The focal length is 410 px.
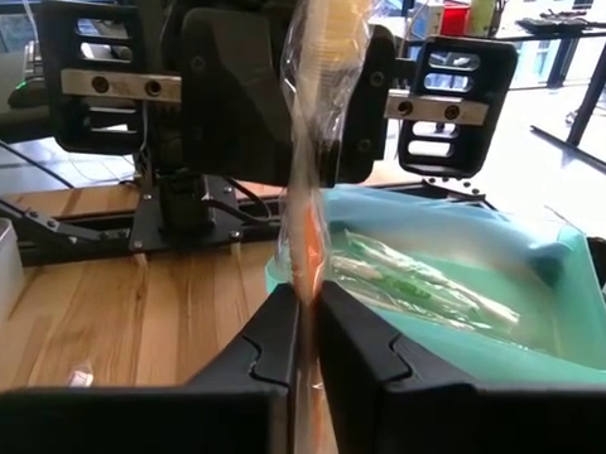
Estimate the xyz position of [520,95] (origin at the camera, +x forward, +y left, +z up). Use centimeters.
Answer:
(371.7, -189.8, 115.8)

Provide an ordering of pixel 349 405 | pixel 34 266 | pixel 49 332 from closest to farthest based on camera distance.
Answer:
pixel 349 405, pixel 49 332, pixel 34 266

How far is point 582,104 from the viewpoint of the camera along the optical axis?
2.747 meters

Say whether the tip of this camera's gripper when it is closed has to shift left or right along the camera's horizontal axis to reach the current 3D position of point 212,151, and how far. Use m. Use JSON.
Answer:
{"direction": "left", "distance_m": 0.036}

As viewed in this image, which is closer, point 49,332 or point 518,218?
point 49,332

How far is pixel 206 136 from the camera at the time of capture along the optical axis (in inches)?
5.77

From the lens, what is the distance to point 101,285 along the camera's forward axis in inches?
16.26

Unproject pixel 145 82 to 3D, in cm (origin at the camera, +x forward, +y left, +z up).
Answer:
(15.2, 6.0, 5.5)

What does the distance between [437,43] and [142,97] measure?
4.63 inches

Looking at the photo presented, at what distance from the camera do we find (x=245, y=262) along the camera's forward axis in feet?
1.485

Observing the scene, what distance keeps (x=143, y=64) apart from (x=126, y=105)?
2.1cm

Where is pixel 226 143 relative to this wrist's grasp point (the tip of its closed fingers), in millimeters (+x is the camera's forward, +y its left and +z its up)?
(36, 30, 48)

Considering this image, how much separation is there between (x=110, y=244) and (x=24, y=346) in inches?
5.35

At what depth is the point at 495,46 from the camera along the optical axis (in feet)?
0.534

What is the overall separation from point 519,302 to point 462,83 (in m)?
0.307

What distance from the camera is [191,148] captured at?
0.149 metres

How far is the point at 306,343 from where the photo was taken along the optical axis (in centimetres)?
9.4

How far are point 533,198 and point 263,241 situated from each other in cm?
223.7

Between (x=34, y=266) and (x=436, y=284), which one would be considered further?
(x=34, y=266)

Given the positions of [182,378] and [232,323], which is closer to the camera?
[182,378]

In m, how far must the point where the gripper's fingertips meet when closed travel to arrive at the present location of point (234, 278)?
0.333

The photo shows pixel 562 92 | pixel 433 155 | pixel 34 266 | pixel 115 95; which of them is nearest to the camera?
pixel 115 95

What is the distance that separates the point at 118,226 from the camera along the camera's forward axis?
483 mm

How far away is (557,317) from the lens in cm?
39.2

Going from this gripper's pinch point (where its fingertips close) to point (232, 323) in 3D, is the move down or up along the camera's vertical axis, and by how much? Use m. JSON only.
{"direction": "down", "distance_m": 0.072}

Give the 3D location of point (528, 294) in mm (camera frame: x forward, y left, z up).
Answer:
(423, -222, -67)

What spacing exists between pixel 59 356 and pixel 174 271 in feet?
0.450
